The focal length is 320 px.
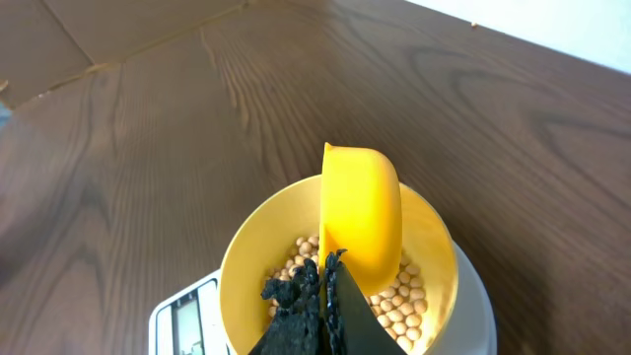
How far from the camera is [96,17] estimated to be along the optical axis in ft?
2.289

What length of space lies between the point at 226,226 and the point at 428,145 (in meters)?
0.210

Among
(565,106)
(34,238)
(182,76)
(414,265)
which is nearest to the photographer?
(414,265)

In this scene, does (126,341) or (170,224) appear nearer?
(126,341)

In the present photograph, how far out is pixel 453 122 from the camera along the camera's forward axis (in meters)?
0.322

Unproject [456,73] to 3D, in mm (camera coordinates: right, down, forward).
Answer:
(171, -121, 376)

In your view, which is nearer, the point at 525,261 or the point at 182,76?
the point at 525,261

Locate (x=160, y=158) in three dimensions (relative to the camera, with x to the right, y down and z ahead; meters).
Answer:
(-0.201, -0.023, 0.420)

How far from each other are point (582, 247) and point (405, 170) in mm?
137

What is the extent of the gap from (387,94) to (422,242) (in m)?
0.253

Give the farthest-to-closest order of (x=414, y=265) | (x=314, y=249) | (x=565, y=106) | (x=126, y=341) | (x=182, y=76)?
(x=182, y=76)
(x=565, y=106)
(x=126, y=341)
(x=314, y=249)
(x=414, y=265)

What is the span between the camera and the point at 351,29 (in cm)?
53.5

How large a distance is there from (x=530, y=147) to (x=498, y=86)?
97 mm

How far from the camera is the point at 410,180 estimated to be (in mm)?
287

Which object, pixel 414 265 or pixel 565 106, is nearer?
pixel 414 265

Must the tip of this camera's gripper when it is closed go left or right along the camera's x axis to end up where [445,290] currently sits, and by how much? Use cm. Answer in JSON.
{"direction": "right", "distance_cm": 6.0}

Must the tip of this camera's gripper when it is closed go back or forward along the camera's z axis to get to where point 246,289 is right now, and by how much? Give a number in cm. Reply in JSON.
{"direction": "forward", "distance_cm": 8.7}

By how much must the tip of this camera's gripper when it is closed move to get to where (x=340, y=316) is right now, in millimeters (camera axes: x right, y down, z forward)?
(6, -6, -29)

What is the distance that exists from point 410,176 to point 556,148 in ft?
0.401

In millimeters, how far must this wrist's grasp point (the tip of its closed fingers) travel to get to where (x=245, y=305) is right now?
95

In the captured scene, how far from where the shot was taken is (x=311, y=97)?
424mm

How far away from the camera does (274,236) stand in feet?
0.666

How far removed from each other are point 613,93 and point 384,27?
0.316 meters

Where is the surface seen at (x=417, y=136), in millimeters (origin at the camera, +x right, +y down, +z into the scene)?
(106, -40, 323)

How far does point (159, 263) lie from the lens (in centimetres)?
29.8

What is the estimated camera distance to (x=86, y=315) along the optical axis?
28.0 cm

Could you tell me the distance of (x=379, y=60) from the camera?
442mm
